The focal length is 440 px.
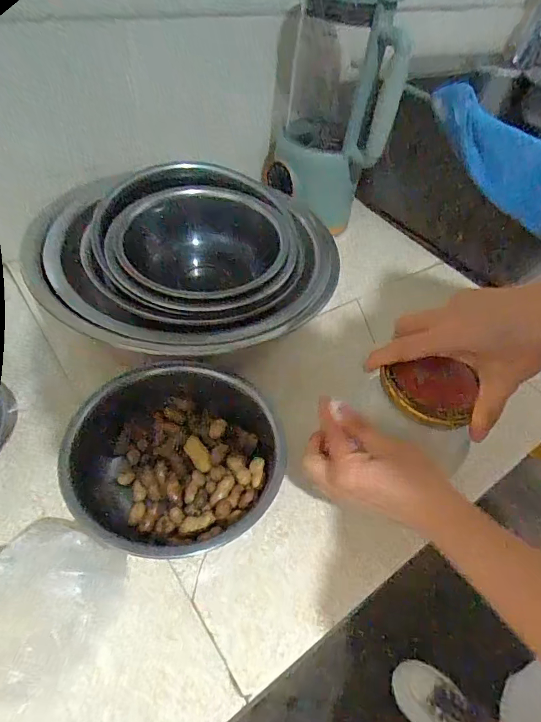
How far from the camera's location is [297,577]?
38.4 centimetres

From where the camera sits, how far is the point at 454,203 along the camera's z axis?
2.223ft

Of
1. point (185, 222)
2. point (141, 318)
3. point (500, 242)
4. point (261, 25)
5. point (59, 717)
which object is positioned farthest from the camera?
point (500, 242)

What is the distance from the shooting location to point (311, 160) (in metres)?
0.674

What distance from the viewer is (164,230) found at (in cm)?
54.7

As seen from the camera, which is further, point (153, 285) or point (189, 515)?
point (153, 285)

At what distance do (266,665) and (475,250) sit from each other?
0.640m

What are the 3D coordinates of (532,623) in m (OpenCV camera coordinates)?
(0.134, 0.134, 0.225)

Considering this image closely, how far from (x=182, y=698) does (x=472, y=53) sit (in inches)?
44.19

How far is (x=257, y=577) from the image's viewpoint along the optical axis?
14.99 inches

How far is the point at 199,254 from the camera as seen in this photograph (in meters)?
0.567

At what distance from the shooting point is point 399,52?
62.5 cm

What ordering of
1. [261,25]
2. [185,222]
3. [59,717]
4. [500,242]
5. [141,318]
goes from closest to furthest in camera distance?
[59,717] → [141,318] → [185,222] → [261,25] → [500,242]

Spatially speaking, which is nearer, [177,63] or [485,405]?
[485,405]

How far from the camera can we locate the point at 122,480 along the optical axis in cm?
41.8

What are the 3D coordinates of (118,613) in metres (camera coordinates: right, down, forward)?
(-0.119, 0.198, 0.347)

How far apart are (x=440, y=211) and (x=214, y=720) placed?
2.284 feet

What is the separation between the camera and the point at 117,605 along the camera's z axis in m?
0.349

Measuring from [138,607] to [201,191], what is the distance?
1.456 ft

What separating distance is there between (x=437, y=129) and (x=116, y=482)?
60.7 cm

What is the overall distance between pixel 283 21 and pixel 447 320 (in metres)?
0.551

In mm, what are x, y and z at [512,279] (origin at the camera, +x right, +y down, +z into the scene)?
(381, -129, 696)

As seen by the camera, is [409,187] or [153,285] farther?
[409,187]
